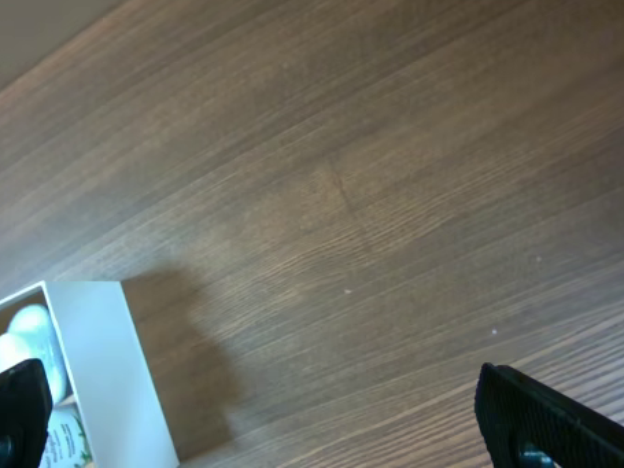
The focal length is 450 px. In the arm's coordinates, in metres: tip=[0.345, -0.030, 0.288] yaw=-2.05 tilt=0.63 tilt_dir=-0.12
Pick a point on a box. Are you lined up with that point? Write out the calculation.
Box: pixel (111, 384)
Spot straight below the gripper: (362, 313)
Offset right in the picture ≈ -0.205 m
Offset up in the picture ≈ -0.060 m
Picture right, in the arm's axes = (cos(yaw), sin(yaw)) = (cos(-2.05), sin(-2.05)) = (-0.461, -0.887)
Picture up, in the arm's axes = (-sin(yaw), cos(yaw)) = (0.887, -0.461)
Move = offset right * picture right + offset up * picture up = -0.205 * (-0.461, -0.887) + (-0.060) * (0.887, -0.461) = (0.041, 0.209) m
Target = tip + move = (0.345, -0.030) + (0.041, 0.209) = (0.386, 0.179) m
Distance to move = sqrt(0.041^2 + 0.209^2) = 0.213 m
Lined up (within 0.02 m)? 0.213 >= 0.02, so no
